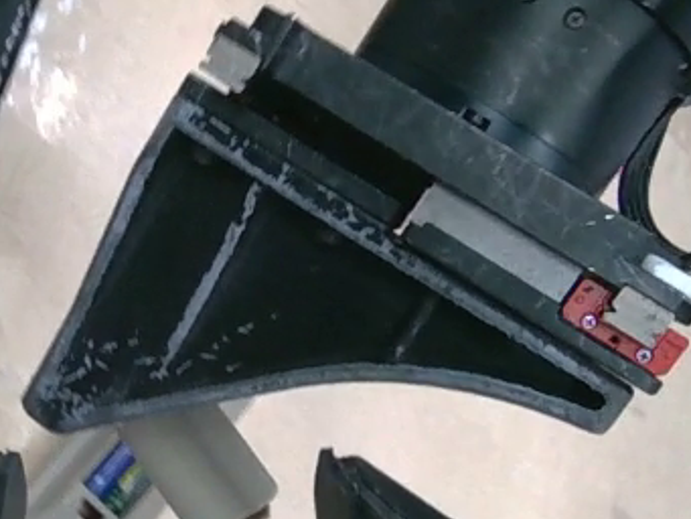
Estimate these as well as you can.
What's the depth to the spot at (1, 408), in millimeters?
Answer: 332 mm.
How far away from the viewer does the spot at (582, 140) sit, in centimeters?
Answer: 16.6 cm.
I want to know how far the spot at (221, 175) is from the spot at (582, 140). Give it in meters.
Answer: 0.067 m.
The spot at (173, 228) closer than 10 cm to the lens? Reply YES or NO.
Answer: NO.
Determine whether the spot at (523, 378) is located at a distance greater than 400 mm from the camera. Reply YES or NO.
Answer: NO.
